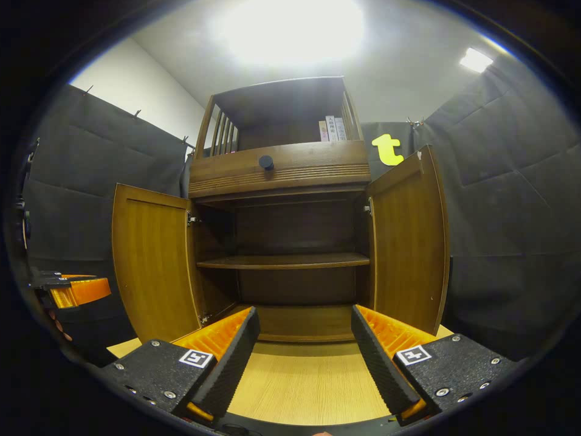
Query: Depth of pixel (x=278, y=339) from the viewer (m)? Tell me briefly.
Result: The estimated depth of pixel (x=278, y=339) from the camera is 0.499 meters.
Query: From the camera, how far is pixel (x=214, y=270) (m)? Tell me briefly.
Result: Along the camera's viewing axis, pixel (x=214, y=270) is 0.624 meters out.
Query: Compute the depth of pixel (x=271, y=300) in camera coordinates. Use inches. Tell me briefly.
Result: The distance from the camera to pixel (x=271, y=300) is 32.0 inches.
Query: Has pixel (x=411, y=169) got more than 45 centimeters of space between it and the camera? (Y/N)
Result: N
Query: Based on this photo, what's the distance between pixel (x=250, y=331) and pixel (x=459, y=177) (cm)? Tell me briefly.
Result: The real-world distance between pixel (x=250, y=331) and pixel (x=459, y=177) is approximately 110.5 centimeters.
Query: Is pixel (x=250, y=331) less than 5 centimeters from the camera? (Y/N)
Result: N
